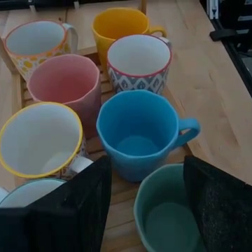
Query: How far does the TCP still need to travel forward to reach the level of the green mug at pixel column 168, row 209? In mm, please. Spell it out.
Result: one hundred thirty-one millimetres
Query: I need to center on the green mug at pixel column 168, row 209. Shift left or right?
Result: right
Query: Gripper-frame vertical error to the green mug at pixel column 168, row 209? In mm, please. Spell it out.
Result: down: one hundred thirty-four millimetres
